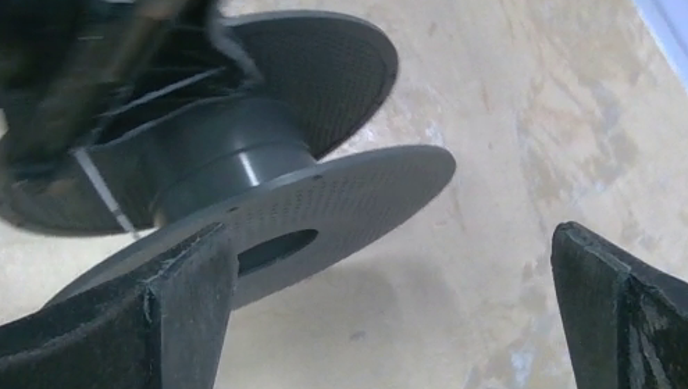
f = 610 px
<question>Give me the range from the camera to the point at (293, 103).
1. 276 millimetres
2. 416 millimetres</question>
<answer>1</answer>
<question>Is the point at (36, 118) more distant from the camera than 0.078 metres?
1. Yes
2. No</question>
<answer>1</answer>
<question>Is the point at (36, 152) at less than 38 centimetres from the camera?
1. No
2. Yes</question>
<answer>2</answer>
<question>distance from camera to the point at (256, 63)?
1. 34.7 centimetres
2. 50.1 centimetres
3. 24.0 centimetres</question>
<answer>3</answer>
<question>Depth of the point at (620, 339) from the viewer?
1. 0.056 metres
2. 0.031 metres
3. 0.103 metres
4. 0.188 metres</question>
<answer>3</answer>
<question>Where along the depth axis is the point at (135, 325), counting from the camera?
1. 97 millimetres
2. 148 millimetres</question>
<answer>1</answer>
